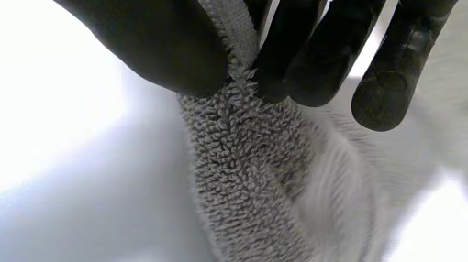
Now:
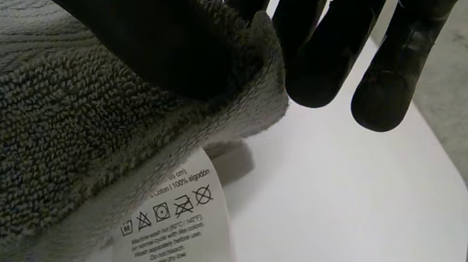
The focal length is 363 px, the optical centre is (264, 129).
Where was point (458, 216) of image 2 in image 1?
out of view
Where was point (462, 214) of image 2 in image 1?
out of view
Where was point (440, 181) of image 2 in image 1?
out of view
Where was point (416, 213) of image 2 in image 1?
out of view
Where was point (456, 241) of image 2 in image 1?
out of view
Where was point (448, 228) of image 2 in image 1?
out of view
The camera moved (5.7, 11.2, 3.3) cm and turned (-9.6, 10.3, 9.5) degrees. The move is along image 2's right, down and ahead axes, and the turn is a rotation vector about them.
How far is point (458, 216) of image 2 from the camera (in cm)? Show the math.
In image 1: out of view, so can't triangulate
Estimated depth ≈ 53.5 cm
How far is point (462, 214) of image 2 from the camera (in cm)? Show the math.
In image 1: out of view, so can't triangulate
Estimated depth ≈ 54.4 cm
